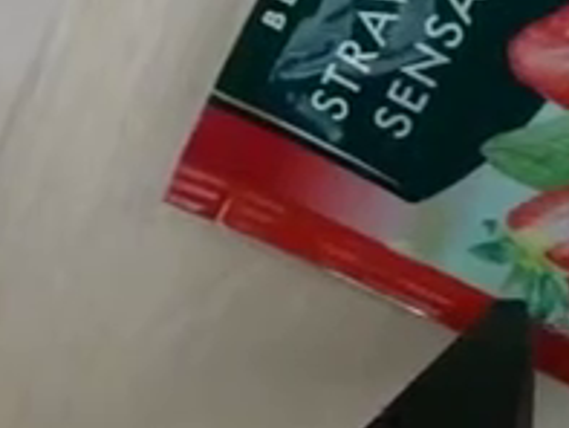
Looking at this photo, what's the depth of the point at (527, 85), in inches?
About 3.8 in
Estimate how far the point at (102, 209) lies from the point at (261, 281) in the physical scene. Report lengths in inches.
About 0.7 in
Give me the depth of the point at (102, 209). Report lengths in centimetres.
About 10.2 cm
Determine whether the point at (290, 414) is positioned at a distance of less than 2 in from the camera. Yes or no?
No
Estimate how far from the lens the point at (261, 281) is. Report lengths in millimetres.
About 103 mm
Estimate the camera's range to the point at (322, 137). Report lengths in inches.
About 3.9 in
